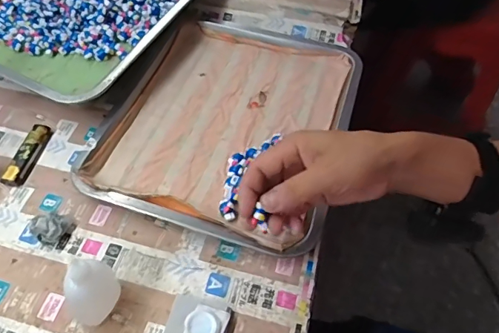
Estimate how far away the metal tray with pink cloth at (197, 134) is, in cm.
51.8
